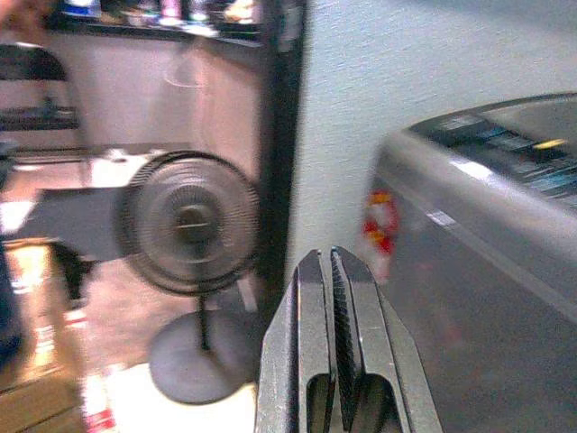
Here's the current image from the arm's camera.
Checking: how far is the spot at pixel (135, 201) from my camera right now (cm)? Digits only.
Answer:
76.5
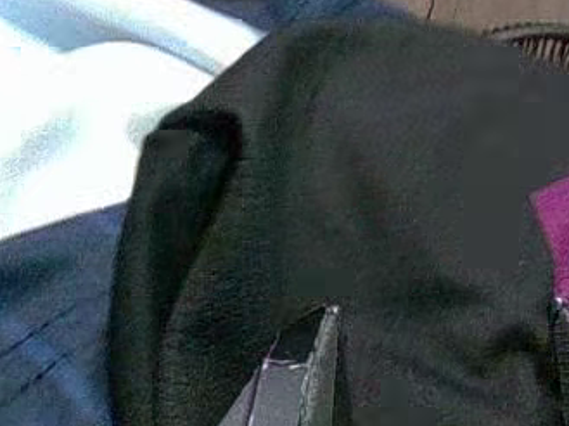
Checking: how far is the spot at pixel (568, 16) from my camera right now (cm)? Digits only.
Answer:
76.8
